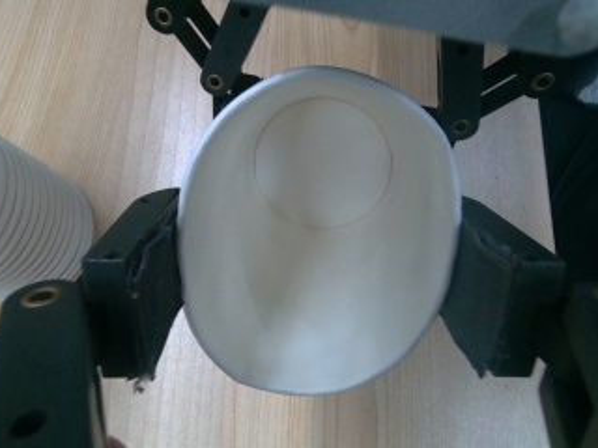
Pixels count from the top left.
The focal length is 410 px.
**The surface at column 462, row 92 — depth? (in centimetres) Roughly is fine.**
12 centimetres

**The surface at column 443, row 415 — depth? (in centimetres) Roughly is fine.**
19 centimetres

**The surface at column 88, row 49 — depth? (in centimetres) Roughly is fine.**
25 centimetres

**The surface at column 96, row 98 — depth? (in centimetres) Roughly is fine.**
24 centimetres

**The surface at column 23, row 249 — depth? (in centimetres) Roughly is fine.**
17 centimetres

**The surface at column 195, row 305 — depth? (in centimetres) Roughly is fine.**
9 centimetres

